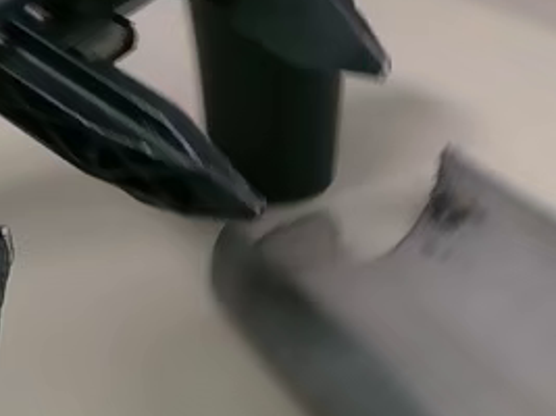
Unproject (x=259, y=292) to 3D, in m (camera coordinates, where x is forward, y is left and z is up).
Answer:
(0.268, 0.006, -0.027)

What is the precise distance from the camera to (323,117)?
360 millimetres

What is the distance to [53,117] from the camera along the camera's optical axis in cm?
18.9

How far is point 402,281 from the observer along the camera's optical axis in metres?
0.314

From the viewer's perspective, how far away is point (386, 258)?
0.329 meters

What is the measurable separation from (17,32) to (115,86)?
3.2cm

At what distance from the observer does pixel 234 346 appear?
283 mm

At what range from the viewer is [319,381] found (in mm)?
252

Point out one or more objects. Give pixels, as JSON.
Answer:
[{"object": "black cup", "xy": [275, 132]}]

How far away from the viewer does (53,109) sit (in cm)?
18.7

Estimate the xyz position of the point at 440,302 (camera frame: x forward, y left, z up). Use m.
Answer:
(0.303, -0.058, -0.034)

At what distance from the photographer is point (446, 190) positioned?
33.3 cm

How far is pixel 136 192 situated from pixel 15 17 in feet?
0.172
